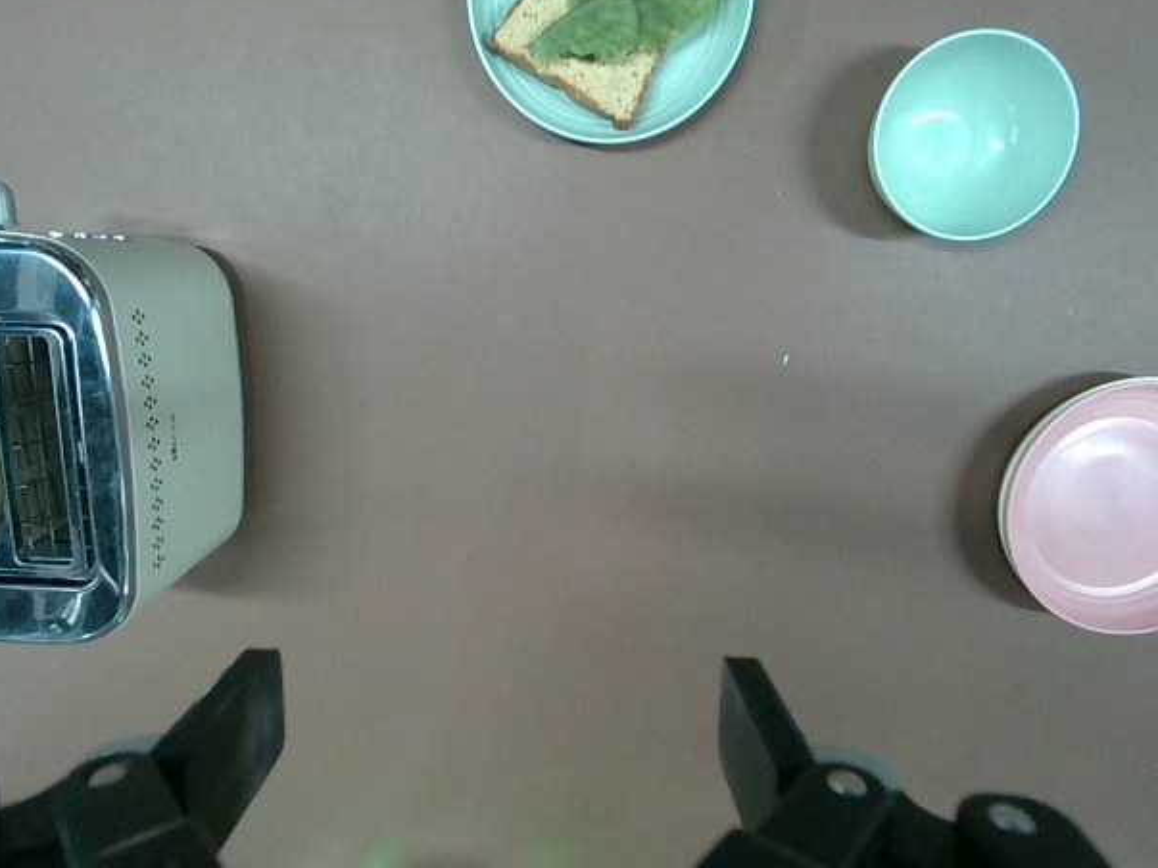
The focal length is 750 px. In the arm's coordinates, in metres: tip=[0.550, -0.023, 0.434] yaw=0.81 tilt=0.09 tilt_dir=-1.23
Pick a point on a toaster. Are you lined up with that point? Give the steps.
Toaster: pixel (93, 350)
Where the gripper would land: (557, 404)
Error right in the picture ≈ -0.259 m
Error up in the picture ≈ 0.062 m
Picture right, in the arm's axes = (cos(yaw), sin(yaw)) = (cos(0.81), sin(0.81)) = (0.689, 0.724)
Picture up, in the arm's axes = (-sin(yaw), cos(yaw)) = (-0.724, 0.689)
Move = error right × picture right + error up × picture up = -0.259 × (0.689, 0.724) + 0.062 × (-0.724, 0.689) = (-0.223, -0.145) m
Target = tip + move = (0.550, -0.023) + (-0.223, -0.145) = (0.327, -0.168) m
Length of the move = √((-0.223)² + (-0.145)²) = 0.266 m
Lined up (within 0.02 m)? 0.266 ≥ 0.02, so no
